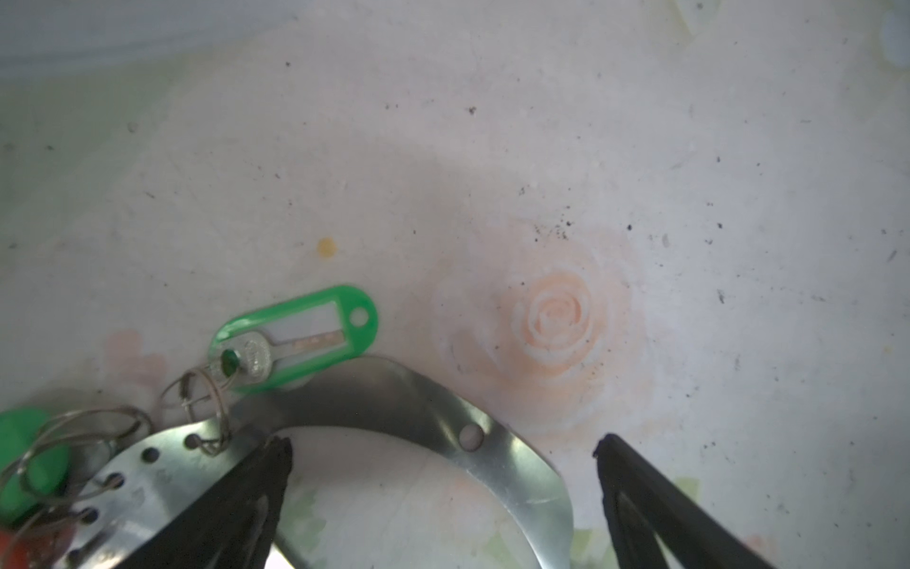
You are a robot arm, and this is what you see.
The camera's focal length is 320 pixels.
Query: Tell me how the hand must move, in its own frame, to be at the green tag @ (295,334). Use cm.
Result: left by 4.5, up by 2.7, forward by 2.1
